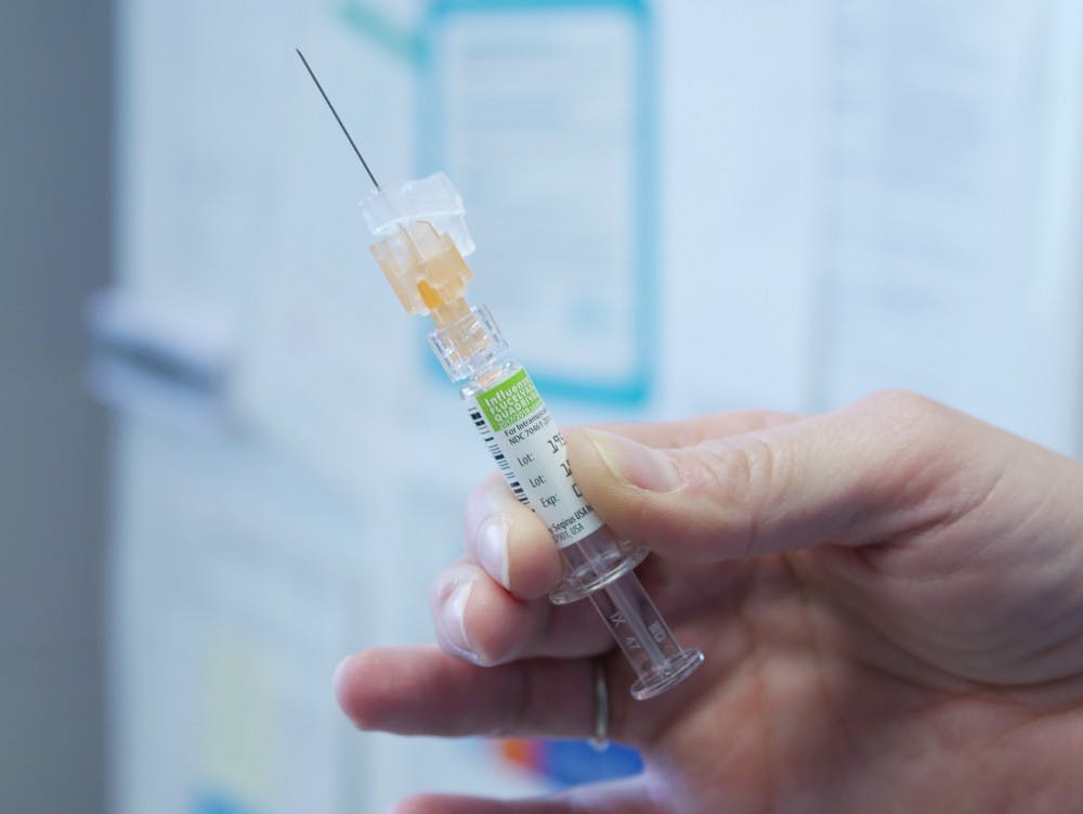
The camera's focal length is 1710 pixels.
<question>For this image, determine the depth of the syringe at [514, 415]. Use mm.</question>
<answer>260mm</answer>
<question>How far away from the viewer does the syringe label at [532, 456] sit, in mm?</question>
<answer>262mm</answer>
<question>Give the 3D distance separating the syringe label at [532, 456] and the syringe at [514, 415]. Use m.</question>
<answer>0.007m</answer>
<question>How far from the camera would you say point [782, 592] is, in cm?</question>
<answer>30.7cm</answer>
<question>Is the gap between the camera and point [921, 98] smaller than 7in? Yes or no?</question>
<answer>no</answer>
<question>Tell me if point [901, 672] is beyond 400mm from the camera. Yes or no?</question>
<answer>no</answer>
